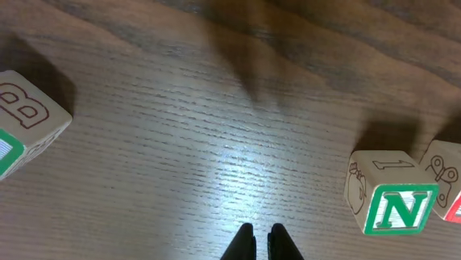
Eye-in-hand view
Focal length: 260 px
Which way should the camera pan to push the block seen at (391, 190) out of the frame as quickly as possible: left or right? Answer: left
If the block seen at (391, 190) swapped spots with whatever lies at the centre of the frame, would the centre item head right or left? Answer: right
